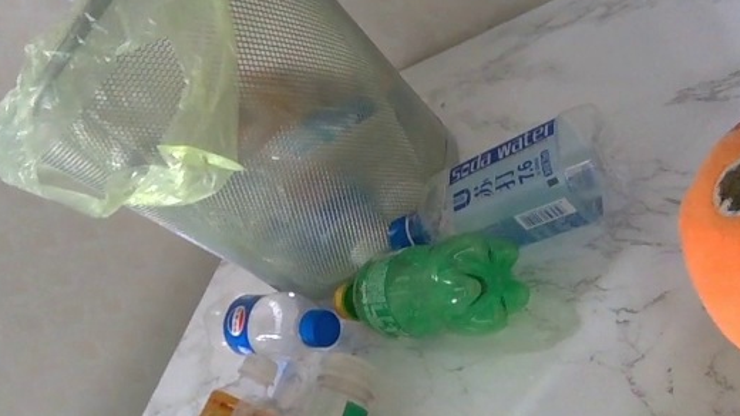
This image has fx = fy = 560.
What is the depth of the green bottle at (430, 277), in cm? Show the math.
Actual size ≈ 5.5 cm
Endpoints: (423, 245), (444, 332)
Size in the image = √((444 − 423)² + (332 − 245)²) = 89 px
Distance = focal length × actual size ÷ size in the image = 560 × 5.5 ÷ 89 = 34.6 cm
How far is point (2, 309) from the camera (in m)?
0.647
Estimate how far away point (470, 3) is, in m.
0.549
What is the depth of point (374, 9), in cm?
59.9
